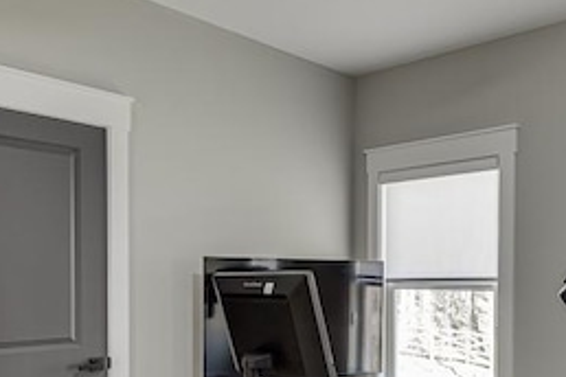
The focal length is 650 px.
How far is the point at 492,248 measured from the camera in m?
3.82

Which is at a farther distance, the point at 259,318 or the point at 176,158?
the point at 176,158

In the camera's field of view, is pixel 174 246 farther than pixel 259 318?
Yes

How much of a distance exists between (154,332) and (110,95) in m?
1.18

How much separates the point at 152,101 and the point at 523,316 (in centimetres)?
235

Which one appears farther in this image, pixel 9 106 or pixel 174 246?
pixel 174 246

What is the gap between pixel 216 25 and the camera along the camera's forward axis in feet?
12.5

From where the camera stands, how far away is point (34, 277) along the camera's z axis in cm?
291

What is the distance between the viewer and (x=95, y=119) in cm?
320

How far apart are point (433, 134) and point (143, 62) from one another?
1.82 meters

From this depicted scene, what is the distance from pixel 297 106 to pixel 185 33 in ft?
2.93

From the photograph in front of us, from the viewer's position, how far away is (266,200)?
3.96m

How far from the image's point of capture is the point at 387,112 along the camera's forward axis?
4456 mm

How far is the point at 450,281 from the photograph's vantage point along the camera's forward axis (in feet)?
13.0

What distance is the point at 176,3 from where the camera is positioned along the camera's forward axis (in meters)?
3.56

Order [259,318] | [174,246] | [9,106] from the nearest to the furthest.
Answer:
1. [259,318]
2. [9,106]
3. [174,246]

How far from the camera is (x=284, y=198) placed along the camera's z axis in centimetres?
408

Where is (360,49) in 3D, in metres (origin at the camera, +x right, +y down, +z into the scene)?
(0.50, -0.84, 4.16)

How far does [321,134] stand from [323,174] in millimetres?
263

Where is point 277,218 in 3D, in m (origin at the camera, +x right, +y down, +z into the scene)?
(-0.02, 0.20, 4.01)

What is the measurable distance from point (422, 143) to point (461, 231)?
62cm

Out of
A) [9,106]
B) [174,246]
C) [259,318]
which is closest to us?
[259,318]

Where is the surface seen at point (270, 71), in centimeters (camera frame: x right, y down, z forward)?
(-5, -69, 412)
